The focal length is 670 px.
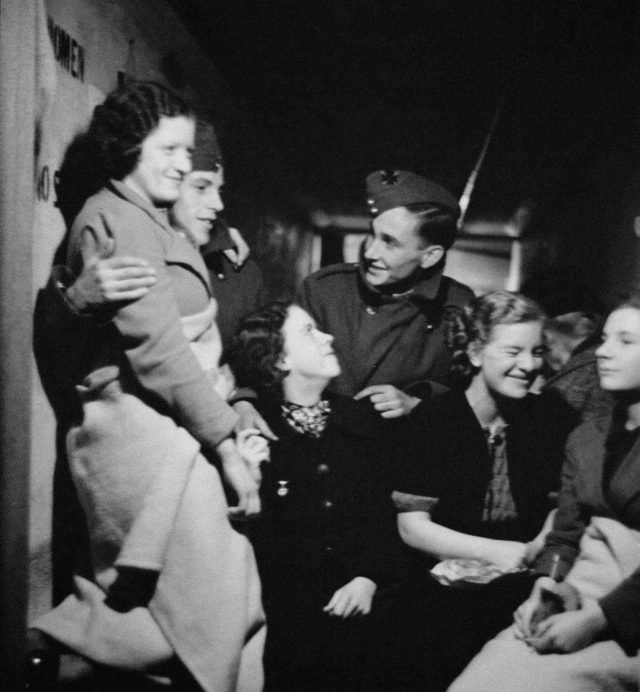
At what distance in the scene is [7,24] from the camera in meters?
1.45

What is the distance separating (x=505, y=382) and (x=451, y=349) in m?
0.16

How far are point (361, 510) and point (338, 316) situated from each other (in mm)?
507

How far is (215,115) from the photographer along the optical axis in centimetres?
188

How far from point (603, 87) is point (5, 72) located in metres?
1.46

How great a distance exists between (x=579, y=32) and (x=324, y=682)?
177 cm

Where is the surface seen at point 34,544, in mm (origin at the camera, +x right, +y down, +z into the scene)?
(-715, 496, 1681)

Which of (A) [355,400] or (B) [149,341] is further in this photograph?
(A) [355,400]

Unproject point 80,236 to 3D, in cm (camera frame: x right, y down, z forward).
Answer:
(-55, -25, 154)

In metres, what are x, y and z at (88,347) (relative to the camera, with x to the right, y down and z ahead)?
(-0.55, 0.00, 1.61)

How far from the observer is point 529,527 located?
1.66 m

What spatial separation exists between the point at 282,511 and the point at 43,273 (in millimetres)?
855

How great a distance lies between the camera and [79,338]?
163 centimetres

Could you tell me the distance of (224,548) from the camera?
161cm

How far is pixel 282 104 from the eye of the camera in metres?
1.92

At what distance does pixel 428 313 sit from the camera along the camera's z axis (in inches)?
69.0

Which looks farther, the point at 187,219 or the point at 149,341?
the point at 187,219

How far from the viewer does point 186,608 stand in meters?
1.56

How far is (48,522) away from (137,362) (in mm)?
563

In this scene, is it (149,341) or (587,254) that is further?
(587,254)

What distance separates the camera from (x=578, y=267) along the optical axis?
1.76 metres
